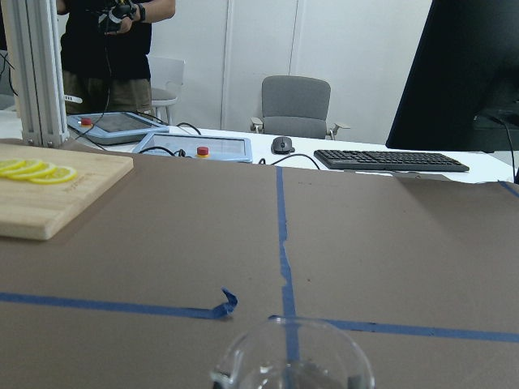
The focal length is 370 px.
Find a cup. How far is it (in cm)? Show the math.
Pixel: (289, 352)
Opposite edges: (225, 353), (363, 353)
Size in pixels = 363 - 225 = 138 px
True size: about 9.5 cm
Depth = focal length * true size / size in pixels = 370 * 9.5 / 138 = 25.5 cm
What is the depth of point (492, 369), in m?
0.268
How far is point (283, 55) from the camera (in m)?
2.397
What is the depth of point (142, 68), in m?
1.623
